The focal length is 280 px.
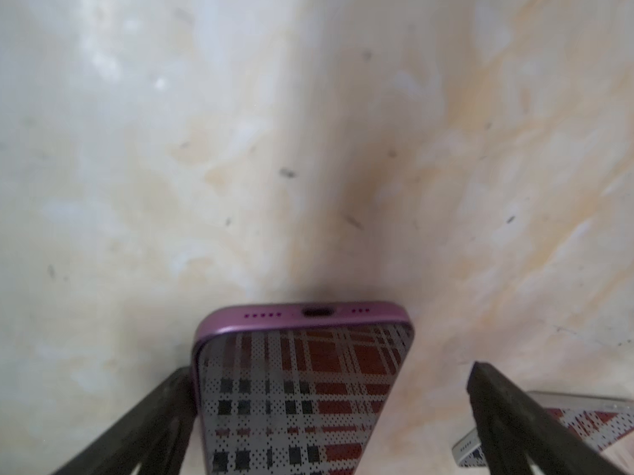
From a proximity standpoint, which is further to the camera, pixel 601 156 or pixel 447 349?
pixel 447 349

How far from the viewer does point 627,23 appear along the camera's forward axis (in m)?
0.06

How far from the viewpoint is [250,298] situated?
3.64 inches

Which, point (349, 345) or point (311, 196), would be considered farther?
point (349, 345)

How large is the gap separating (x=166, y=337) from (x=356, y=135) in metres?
0.09

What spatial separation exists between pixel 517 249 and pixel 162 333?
0.13 metres

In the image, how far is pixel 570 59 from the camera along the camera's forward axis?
0.07 metres

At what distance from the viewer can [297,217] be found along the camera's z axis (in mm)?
79

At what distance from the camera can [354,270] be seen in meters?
0.09

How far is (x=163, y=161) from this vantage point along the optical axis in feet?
0.21

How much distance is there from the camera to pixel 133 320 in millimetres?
90

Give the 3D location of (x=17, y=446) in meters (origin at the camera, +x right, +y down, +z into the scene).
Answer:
(-0.114, 0.074, 0.116)

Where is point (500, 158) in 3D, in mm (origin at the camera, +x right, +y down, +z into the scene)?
(53, -21, 78)

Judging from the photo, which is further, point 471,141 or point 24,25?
point 471,141

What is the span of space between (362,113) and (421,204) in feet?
0.11

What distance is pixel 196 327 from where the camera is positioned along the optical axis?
0.316 feet

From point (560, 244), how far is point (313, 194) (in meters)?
0.10

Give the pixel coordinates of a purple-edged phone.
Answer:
[303, 398]
